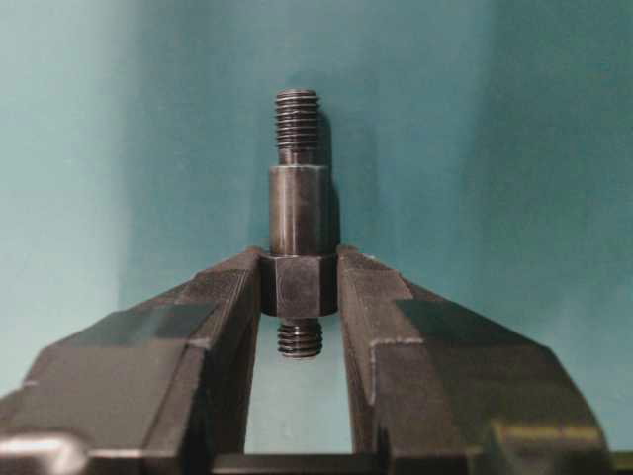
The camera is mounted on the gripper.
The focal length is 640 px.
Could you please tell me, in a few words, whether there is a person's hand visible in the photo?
No, there isn't one.
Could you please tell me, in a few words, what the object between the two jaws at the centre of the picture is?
A threaded metal shaft
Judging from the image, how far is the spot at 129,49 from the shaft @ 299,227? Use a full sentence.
Going straight from the spot at 129,49 to the shaft @ 299,227 covers 6.1 cm.
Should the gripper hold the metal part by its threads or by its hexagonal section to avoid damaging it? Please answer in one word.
Hexagonal
